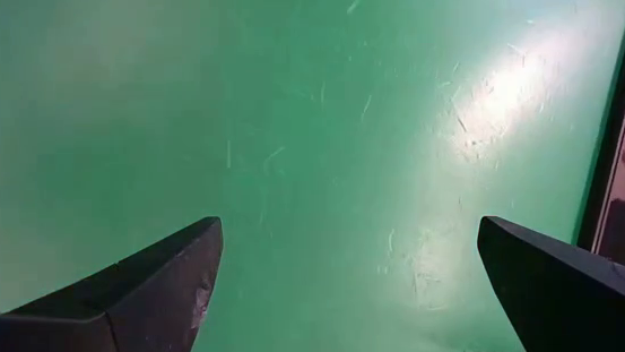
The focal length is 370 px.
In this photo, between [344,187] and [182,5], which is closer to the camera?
[182,5]

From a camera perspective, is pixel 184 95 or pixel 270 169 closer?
pixel 184 95

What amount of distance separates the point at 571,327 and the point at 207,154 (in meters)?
0.19

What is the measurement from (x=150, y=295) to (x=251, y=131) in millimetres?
168

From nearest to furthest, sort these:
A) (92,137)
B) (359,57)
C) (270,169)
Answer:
1. (92,137)
2. (270,169)
3. (359,57)

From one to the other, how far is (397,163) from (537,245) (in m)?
0.21

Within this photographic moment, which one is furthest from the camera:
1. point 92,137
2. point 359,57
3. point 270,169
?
point 359,57

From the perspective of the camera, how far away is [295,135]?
0.25m

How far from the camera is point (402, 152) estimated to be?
29.7 centimetres

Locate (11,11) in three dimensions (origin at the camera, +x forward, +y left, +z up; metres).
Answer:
(0.171, 0.137, 0.075)

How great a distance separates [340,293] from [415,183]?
0.358 ft

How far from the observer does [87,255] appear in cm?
19.2

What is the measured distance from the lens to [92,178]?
19.1 centimetres

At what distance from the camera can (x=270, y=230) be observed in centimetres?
24.3

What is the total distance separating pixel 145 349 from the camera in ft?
0.23

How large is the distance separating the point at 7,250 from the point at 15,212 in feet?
0.06

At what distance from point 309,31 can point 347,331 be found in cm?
22.2

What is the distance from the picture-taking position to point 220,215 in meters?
0.23

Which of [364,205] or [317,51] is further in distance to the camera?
[364,205]

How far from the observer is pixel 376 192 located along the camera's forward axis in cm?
28.6

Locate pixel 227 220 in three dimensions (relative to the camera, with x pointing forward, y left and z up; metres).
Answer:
(0.228, 0.052, -0.027)

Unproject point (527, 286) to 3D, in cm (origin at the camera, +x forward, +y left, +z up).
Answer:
(8.4, -5.1, -2.6)

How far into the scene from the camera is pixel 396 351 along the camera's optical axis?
0.31m
